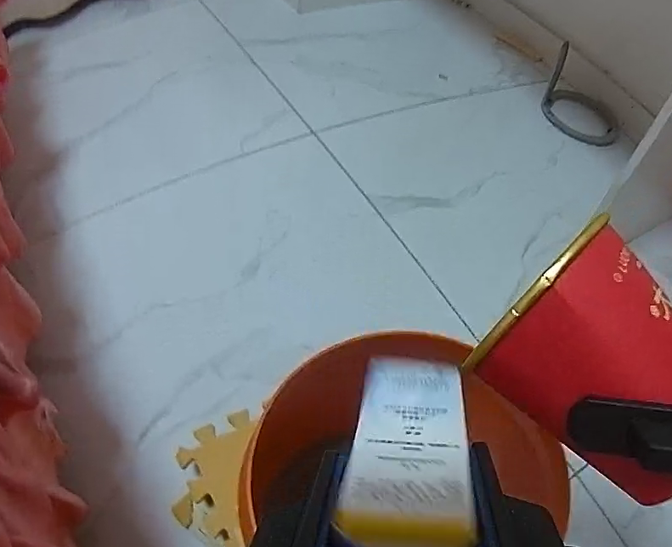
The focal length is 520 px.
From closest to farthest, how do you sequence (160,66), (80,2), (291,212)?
(291,212) → (160,66) → (80,2)

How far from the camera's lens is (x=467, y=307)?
0.81 metres

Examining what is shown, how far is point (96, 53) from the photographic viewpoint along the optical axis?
47.63 inches

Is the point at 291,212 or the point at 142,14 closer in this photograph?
the point at 291,212

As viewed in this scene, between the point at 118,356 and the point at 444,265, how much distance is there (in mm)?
536

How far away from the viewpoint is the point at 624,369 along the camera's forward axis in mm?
127

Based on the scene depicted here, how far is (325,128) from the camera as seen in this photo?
1047 mm

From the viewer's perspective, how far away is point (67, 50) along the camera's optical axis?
122.1 centimetres

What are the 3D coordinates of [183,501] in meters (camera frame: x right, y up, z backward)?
(-0.202, -0.282, -0.603)

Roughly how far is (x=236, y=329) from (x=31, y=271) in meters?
0.40

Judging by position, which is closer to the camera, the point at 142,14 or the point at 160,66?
the point at 160,66

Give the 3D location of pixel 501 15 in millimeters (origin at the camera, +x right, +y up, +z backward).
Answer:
(469, 797, -1394)

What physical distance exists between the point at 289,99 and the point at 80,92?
1.698 ft

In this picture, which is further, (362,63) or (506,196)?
(362,63)

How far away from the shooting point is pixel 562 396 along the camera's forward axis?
0.14 m

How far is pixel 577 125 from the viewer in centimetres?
114.2

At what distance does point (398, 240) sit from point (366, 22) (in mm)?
802

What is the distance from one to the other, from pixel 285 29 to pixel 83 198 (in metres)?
0.72

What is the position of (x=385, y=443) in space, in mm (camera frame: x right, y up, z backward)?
(9, -33, -98)

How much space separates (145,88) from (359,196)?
59.8cm

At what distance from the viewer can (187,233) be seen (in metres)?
0.86

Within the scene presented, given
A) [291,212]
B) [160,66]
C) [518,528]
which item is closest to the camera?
[518,528]

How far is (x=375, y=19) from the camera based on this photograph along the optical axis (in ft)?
4.48
